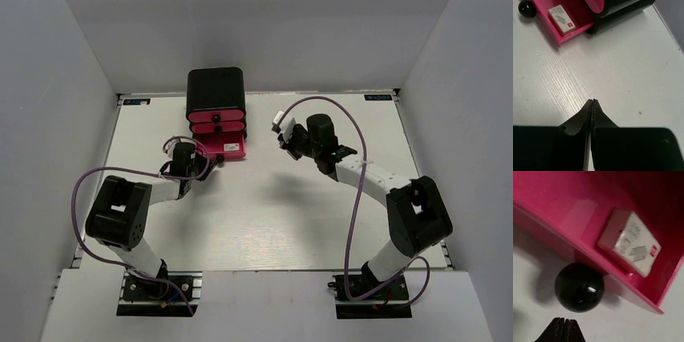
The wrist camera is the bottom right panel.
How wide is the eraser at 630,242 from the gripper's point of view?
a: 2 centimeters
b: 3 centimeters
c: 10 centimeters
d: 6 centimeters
b
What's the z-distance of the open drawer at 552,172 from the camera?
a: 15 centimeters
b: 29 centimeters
a
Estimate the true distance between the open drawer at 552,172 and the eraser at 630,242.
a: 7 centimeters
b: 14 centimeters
a
